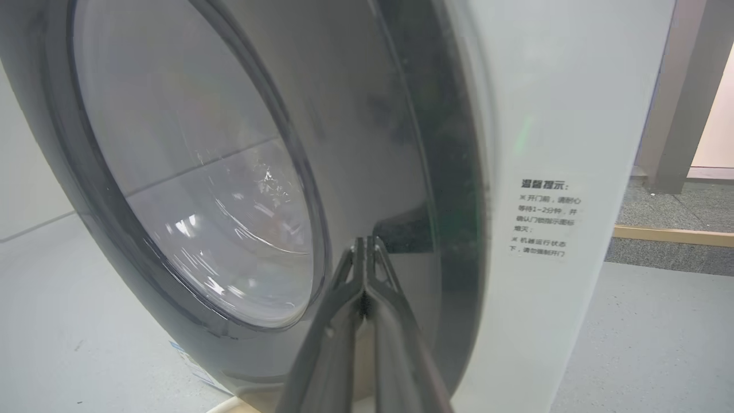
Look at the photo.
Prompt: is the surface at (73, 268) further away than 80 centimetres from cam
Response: yes

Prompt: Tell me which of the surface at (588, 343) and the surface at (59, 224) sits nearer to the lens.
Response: The surface at (588, 343) is in front.

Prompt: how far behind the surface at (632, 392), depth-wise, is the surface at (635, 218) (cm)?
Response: Roughly 26 centimetres.

